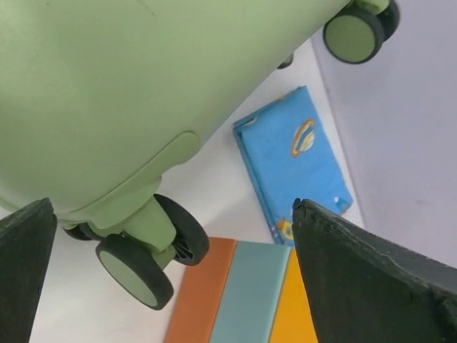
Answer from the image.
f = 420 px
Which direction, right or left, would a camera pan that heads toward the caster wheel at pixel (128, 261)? Left.
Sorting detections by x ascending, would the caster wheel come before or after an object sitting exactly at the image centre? Before.
